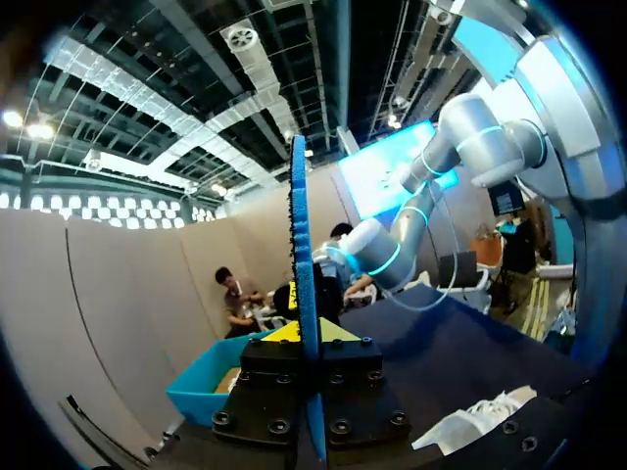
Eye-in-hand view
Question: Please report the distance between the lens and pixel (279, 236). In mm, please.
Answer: Estimated at 2557 millimeters.

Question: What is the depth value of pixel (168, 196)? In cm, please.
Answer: 557 centimeters from the camera.

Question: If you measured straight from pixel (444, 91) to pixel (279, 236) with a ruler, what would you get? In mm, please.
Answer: They're about 5816 millimeters apart.

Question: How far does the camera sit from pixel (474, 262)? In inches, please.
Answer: 45 inches, roughly.

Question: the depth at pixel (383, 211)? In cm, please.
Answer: About 188 centimeters from the camera.

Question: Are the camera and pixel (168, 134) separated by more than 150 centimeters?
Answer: Yes

